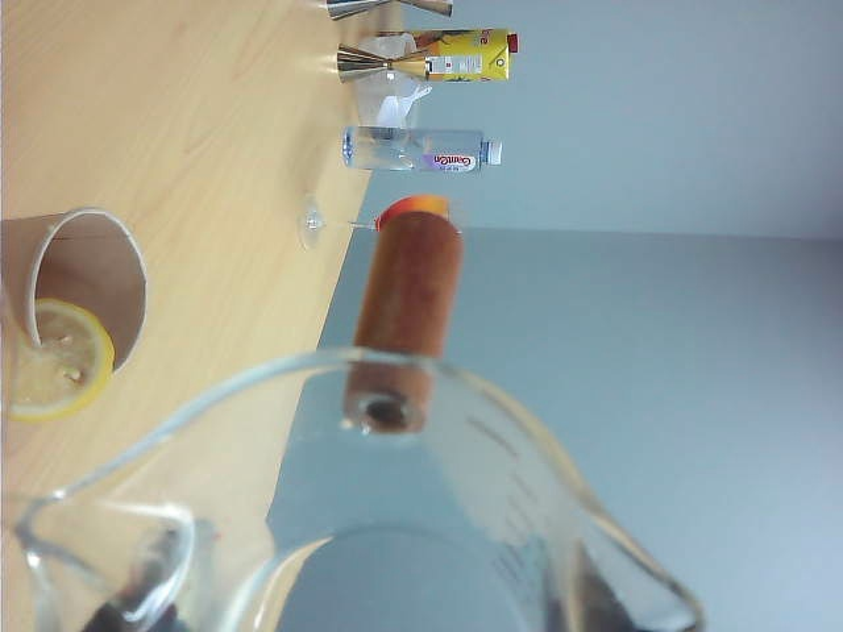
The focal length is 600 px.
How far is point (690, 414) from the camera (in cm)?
194.3
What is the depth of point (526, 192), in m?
2.48
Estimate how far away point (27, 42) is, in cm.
33.2
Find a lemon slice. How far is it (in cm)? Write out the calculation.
Pixel: (59, 375)
Edge pixels: (56, 416), (72, 304)
Size in the image = sqrt((72 - 56)^2 + (416 - 304)^2) = 113 px
Physical size: about 4.8 cm
Depth = focal length * physical size / size in the image = 600 * 4.8 / 113 = 25.5 cm
